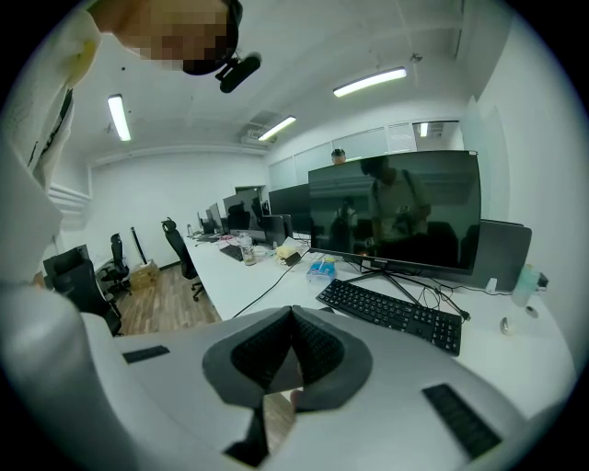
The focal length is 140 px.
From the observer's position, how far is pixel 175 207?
2708 mm

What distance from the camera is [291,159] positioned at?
355.9cm

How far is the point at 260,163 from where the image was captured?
421.2cm

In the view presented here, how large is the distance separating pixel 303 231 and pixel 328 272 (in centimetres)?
60.7

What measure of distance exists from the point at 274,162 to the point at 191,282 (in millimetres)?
3868

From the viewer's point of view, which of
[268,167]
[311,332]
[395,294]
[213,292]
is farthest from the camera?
[268,167]

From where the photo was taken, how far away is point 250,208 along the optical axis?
36.87 inches

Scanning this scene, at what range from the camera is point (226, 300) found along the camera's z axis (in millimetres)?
495

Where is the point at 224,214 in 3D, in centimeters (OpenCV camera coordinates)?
(-195.5, -64.0, 363.3)

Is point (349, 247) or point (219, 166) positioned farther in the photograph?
point (219, 166)

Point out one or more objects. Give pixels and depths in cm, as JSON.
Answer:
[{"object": "monitor", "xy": [396, 216], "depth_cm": 37.4}]

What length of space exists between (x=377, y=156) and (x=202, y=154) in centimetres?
417.6

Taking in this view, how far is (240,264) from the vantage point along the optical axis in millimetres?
840

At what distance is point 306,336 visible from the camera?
0.284ft

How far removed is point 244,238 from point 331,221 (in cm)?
50.6

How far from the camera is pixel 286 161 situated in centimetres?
368.4

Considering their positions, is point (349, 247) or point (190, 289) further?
point (190, 289)

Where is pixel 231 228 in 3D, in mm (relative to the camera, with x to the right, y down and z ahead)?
(-614, -88, 1299)
